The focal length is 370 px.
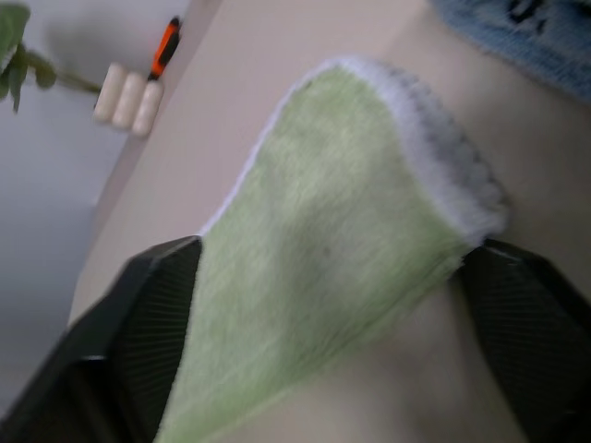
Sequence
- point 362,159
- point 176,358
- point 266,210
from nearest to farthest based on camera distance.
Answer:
point 176,358, point 362,159, point 266,210

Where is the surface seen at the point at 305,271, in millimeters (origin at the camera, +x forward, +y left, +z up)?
(124, -5, -18)

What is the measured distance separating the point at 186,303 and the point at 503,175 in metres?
0.09

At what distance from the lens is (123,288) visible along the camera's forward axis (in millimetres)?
66

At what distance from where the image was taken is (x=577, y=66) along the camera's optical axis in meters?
0.08

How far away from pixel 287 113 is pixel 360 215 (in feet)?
0.23

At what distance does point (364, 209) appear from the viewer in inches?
4.03

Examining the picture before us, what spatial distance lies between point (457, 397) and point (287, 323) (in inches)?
2.28

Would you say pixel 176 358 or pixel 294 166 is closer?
pixel 176 358

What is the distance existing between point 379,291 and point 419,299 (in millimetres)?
10

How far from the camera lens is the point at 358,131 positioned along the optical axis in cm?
11.3

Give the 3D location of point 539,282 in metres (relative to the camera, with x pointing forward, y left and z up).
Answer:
(0.066, -0.045, -0.011)

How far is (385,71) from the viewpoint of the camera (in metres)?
0.12

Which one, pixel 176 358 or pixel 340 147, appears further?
pixel 340 147

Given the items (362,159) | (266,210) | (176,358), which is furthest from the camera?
(266,210)

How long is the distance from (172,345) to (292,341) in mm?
52

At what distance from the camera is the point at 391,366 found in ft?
0.32

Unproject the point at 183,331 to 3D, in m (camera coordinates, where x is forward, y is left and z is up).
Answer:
(0.084, 0.025, -0.026)

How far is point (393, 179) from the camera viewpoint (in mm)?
96

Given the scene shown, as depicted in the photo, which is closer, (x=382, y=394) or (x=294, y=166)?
(x=382, y=394)

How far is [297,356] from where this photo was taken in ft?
0.38

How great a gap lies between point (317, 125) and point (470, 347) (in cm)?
8.8

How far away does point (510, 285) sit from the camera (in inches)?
2.82
